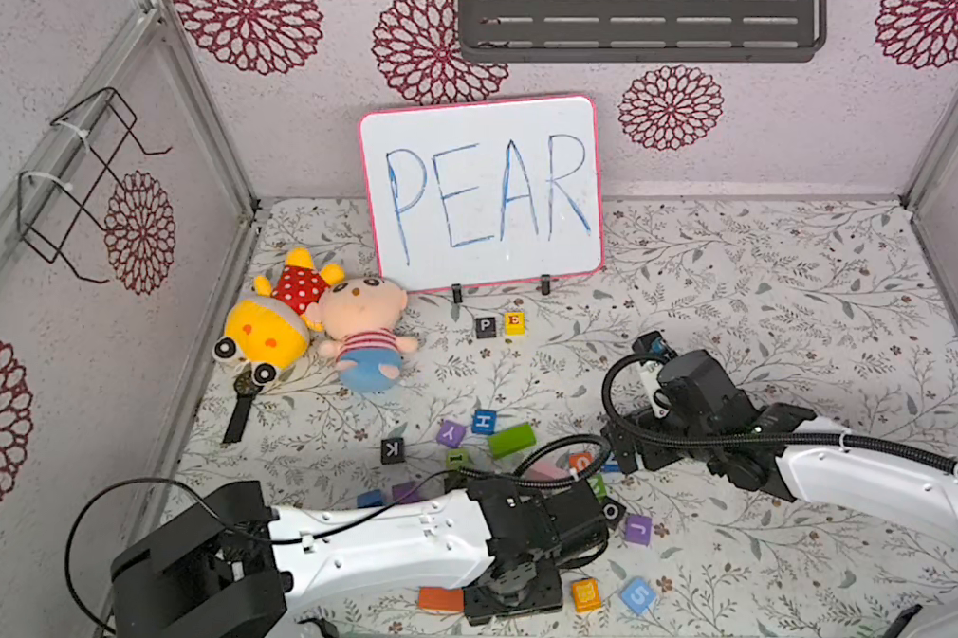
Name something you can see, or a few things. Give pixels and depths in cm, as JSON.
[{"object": "pink framed whiteboard", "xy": [486, 191], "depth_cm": 106.2}]
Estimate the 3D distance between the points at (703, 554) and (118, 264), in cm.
83.5
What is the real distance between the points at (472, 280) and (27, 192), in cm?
56.5
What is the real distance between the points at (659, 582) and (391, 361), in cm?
44.4
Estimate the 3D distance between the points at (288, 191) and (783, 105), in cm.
86.3
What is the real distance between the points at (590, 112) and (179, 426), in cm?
74.2
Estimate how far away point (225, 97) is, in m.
1.108
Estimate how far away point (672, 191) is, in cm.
127.7
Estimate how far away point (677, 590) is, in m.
0.833
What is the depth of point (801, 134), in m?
1.180
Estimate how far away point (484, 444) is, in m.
0.949
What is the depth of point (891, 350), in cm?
104.4
